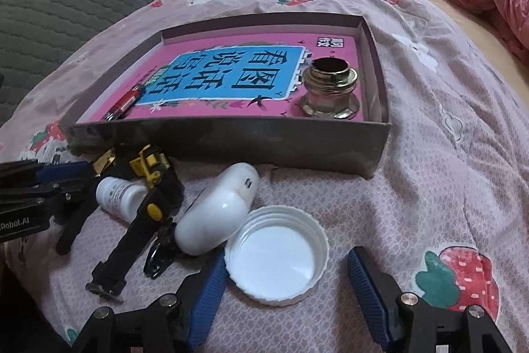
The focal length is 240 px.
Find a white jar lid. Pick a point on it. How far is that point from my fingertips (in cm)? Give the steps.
Where the fingertips would meet: pixel (292, 255), depth: about 12.9 cm
White jar lid: pixel (277, 254), depth: about 11.5 cm
Forward = object depth - fingertip depth = 11.5 - 12.9 = -1.4 cm
Right of the fingertips: about -0.8 cm
Down from the fingertips: about -0.5 cm
Total distance = sqrt(forward^2 + right^2 + down^2) = sqrt((-1.4)^2 + (-0.8)^2 + (-0.5)^2) = 1.7 cm
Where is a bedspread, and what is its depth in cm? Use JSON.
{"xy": [451, 150], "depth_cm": 15.9}
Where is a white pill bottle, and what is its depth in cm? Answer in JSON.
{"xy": [117, 197], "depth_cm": 12.8}
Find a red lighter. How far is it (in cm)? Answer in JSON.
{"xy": [125, 104], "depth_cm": 18.9}
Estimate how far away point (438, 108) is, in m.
0.178
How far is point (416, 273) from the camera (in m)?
0.100
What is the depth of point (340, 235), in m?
0.125
